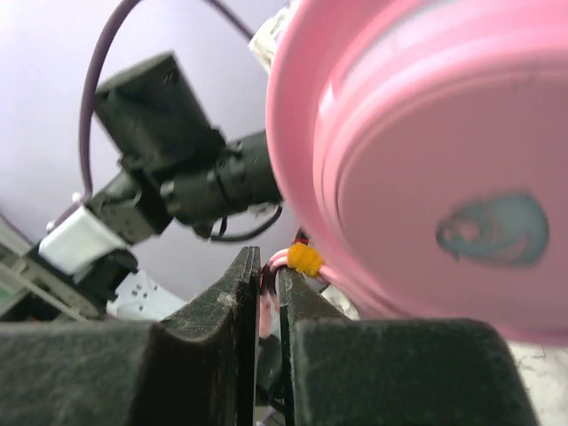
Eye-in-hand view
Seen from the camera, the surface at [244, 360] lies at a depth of 9.7 cm.
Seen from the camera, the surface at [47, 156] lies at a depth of 66.1 cm.
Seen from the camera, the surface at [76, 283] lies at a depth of 44.4 cm.
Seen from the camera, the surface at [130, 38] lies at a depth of 61.6 cm.
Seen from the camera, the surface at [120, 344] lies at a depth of 3.5 cm.
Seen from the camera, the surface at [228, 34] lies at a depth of 62.9 cm.
